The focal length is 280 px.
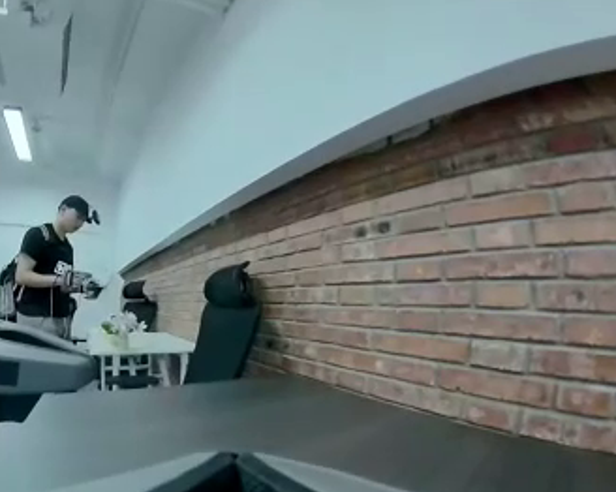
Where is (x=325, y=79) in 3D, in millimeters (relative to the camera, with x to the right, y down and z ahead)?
(69, -499, 842)

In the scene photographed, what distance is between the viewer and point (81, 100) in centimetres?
240.6

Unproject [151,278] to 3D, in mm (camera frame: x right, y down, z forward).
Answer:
(-1473, 270, 2397)

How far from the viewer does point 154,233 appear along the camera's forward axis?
78.13 inches

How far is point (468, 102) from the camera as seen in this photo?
24.16 inches

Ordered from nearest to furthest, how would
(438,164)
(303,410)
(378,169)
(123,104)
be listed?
(303,410) < (438,164) < (378,169) < (123,104)

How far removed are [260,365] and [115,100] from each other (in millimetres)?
3168

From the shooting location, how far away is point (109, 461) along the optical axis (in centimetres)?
24.7

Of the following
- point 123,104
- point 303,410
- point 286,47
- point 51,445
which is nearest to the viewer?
point 51,445

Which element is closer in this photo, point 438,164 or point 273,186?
point 438,164

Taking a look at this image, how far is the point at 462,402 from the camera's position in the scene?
0.540 metres

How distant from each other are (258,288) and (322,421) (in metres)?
0.719

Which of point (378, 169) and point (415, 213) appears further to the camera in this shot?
point (378, 169)

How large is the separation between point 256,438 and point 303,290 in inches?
23.57

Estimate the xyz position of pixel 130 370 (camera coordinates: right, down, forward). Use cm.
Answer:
(-87.5, 60.6, 112.7)

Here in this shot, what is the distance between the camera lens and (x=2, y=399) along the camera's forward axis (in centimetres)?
11.9

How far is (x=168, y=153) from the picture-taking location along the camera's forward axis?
1985 millimetres

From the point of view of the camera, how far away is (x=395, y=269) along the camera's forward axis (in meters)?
0.745

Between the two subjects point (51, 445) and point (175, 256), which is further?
point (175, 256)

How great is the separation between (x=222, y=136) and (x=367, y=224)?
878 millimetres

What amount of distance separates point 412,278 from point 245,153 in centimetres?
79.5

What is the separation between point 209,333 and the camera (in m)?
1.137

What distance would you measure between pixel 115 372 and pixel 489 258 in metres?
1.464
